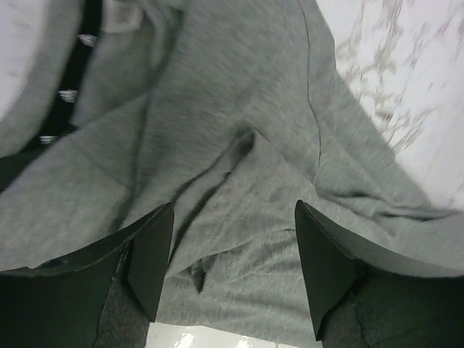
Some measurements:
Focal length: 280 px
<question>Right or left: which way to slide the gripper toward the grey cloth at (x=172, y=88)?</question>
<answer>Left</answer>
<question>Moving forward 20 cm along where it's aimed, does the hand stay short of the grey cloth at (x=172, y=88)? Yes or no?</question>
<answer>No</answer>
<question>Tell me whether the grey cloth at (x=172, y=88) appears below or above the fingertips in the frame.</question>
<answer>Above</answer>
